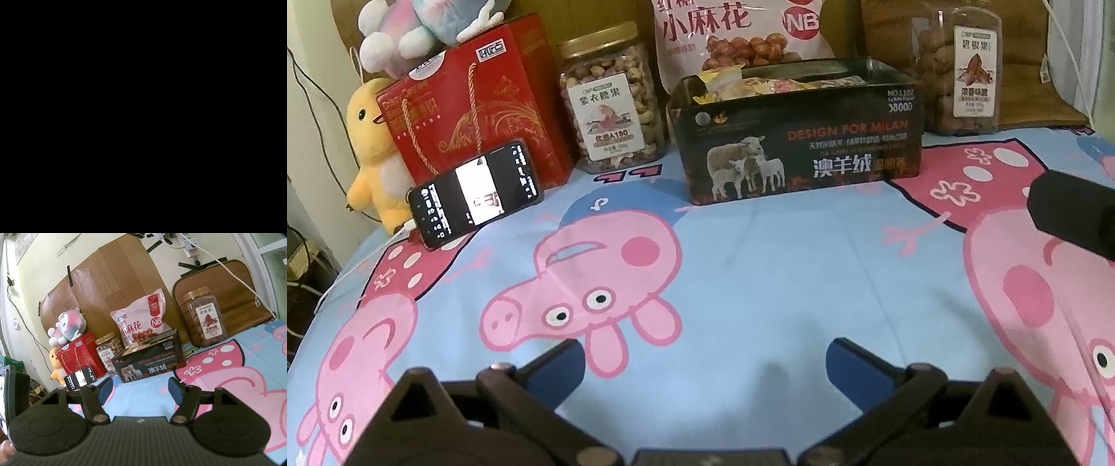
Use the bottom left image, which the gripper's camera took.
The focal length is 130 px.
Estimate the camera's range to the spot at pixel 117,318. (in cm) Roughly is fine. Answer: 54
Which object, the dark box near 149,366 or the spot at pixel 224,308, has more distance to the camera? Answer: spot at pixel 224,308
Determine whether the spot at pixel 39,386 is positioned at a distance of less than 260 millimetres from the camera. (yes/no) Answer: No.
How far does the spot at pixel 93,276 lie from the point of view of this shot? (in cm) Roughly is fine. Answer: 53
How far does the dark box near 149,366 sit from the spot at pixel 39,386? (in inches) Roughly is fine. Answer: 29
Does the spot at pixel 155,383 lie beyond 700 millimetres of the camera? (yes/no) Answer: No.
